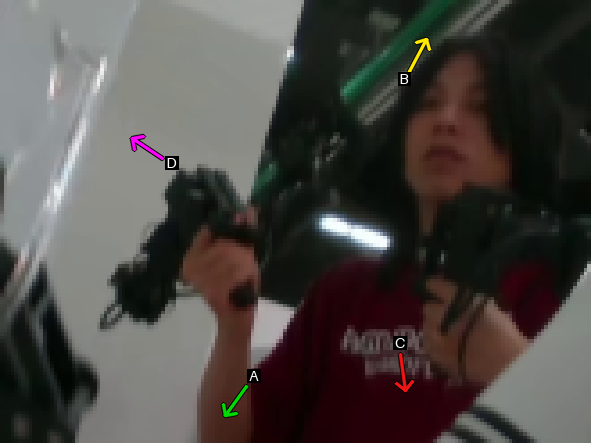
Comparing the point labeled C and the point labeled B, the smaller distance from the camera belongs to the point labeled C.
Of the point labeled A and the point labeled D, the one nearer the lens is the point labeled A.
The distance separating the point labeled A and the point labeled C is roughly 0.2 meters.
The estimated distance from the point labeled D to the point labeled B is 2.5 meters.
